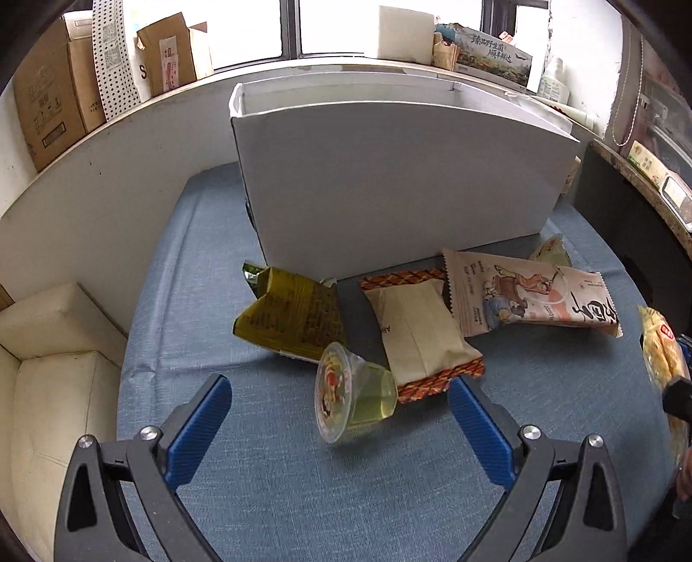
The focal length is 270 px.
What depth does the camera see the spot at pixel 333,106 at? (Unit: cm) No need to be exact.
It's 9cm away.
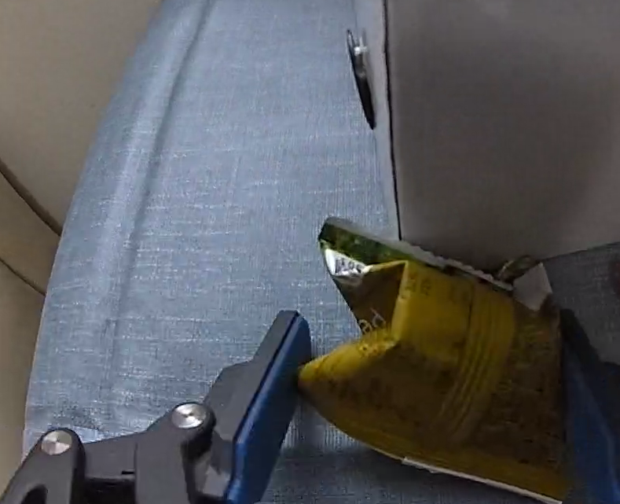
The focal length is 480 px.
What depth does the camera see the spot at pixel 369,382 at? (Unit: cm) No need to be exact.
It's 10cm away.
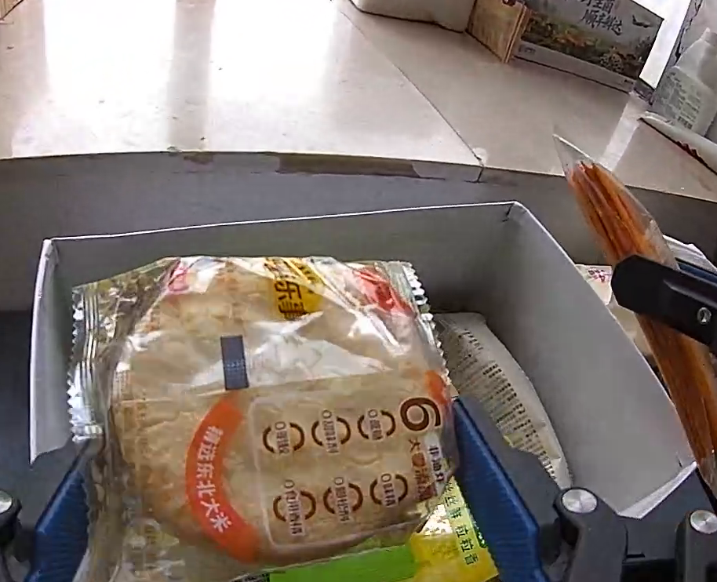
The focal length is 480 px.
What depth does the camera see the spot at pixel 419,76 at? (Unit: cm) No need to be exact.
It's 42cm away.
